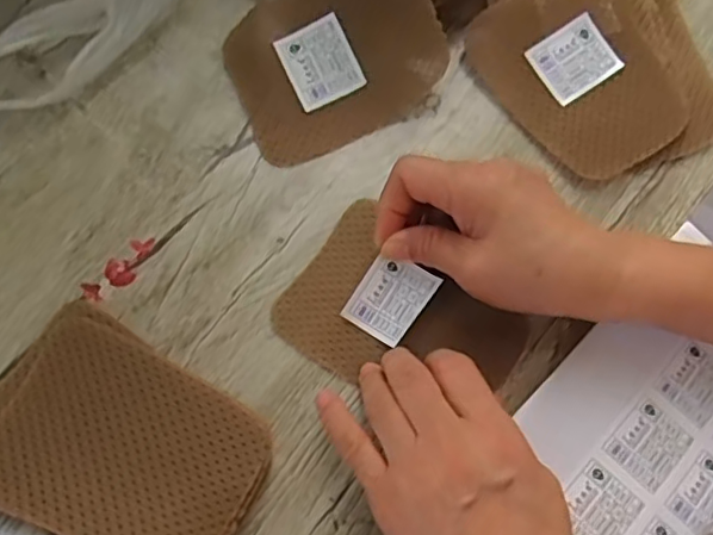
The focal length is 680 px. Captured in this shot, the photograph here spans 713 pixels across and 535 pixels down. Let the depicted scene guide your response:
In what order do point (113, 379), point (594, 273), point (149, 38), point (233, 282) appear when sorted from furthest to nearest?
point (149, 38)
point (233, 282)
point (113, 379)
point (594, 273)

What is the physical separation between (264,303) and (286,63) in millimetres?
146

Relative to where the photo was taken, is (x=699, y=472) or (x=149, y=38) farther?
(x=149, y=38)

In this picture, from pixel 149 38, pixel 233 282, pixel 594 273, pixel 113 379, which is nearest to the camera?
pixel 594 273

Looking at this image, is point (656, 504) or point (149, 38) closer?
point (656, 504)

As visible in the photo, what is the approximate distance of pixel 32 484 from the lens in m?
0.325

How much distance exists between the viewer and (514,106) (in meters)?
0.411

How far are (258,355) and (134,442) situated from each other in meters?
0.075

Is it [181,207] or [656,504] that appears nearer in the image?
[656,504]

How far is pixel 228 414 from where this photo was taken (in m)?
0.341

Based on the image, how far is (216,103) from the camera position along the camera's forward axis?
419 mm

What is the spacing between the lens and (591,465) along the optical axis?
0.336m

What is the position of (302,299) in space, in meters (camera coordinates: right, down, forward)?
(-0.029, 0.018, 0.375)

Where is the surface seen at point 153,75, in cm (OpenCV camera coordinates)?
(-12.3, -11.6, 42.7)

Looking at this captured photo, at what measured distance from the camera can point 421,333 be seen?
14.29 inches

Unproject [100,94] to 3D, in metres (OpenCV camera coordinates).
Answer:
(-0.152, -0.103, 0.422)

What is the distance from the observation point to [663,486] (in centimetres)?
33.2

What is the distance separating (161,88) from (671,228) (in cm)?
31.4

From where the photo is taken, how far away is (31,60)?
1.402ft

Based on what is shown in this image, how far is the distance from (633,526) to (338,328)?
0.180 metres

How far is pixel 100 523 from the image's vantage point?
0.317m

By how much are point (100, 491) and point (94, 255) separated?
0.130m

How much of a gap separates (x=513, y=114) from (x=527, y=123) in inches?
0.41
